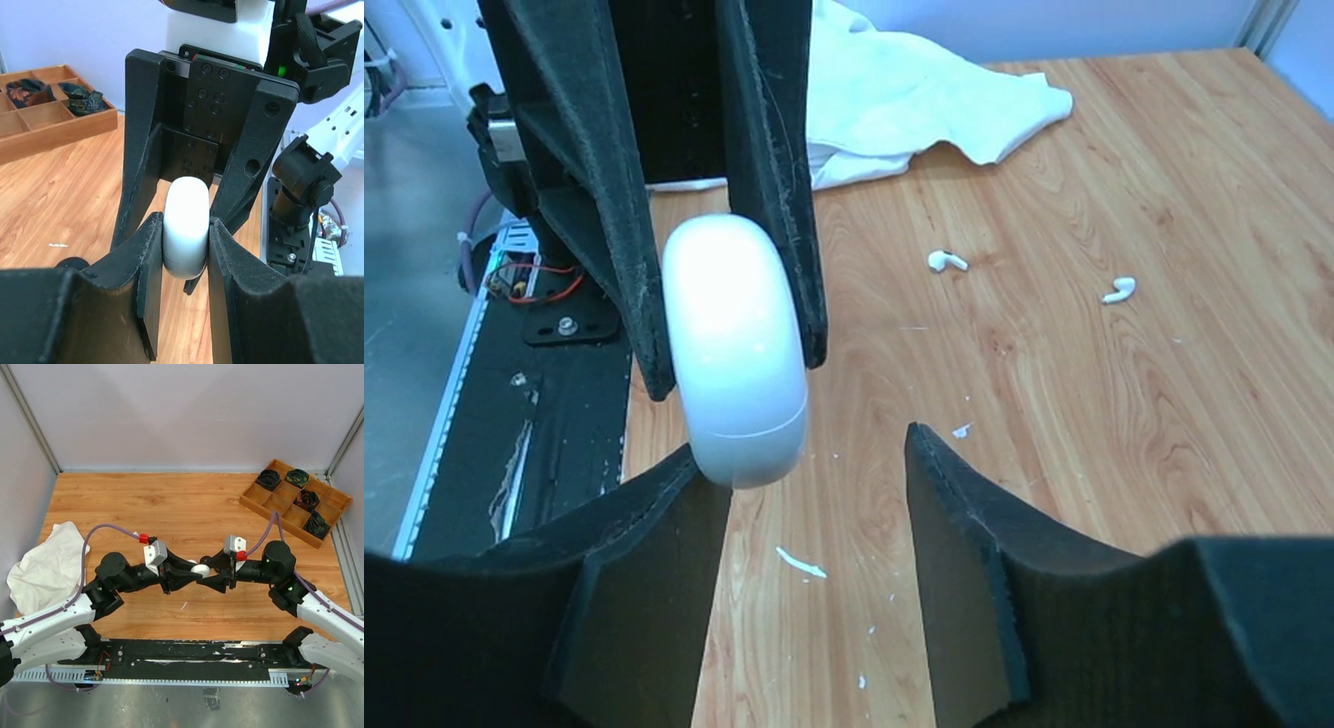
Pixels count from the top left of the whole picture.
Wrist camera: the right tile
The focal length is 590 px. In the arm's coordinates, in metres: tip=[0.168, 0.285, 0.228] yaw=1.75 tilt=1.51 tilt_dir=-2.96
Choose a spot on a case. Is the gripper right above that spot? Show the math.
Case: pixel (736, 351)
Where the gripper would land: (818, 438)
Error right in the picture ≈ -0.011 m
Error up in the picture ≈ -0.021 m, after correcting for the viewing angle (in raw pixels, the point is above the landing spot)
Picture right, in the arm's axes = (cos(yaw), sin(yaw)) = (cos(1.75), sin(1.75)) = (-0.178, 0.984)
Picture up, in the arm's axes = (-sin(yaw), cos(yaw)) = (-0.984, -0.178)
Move = error right · picture right + error up · picture up = -0.011 · (-0.178, 0.984) + (-0.021) · (-0.984, -0.178) = (0.023, -0.007) m
New position = tip + move = (0.168, 0.285) + (0.023, -0.007) = (0.191, 0.278) m
Distance to move = √(0.023² + (-0.007)²) = 0.024 m
Lined up (within 0.02 m)? 0.024 ≥ 0.02, so no
